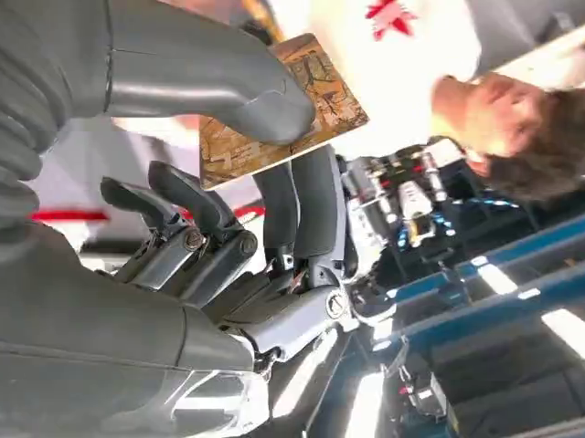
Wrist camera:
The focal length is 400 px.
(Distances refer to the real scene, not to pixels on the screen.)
Straight-line distance, pixel (304, 394) to pixel (368, 409): 0.94m.
Pixel (416, 380) and pixel (304, 368) sit about 2.07m from each other.
Between pixel (499, 315) and pixel (315, 367), the greater distance from the camera belongs to pixel (315, 367).
The z-distance from the camera to pixel (416, 380) is 2.02m.
